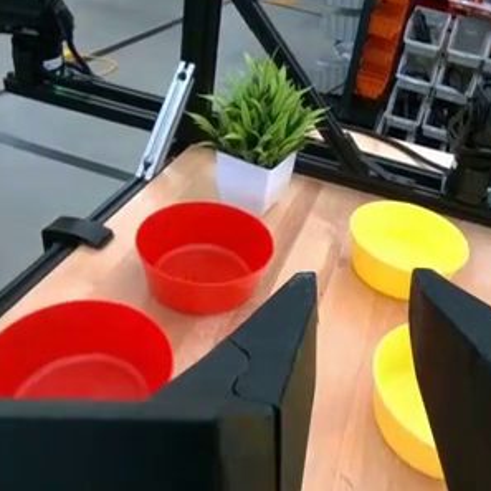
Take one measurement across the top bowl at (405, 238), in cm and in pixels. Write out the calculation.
Actual size ~ 11.5 cm
Edge pixels: (352, 250), (468, 250)
Size in pixels = 468 - 352 = 116 px
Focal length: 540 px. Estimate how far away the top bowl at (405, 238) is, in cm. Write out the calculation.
Depth = focal length * actual size / size in pixels = 540 * 11.5 / 116 = 53.5 cm
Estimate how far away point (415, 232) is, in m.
0.56
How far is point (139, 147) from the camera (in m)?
2.20
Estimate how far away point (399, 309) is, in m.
0.50
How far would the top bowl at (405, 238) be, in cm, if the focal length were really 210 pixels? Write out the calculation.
Depth = focal length * actual size / size in pixels = 210 * 11.5 / 116 = 20.8 cm
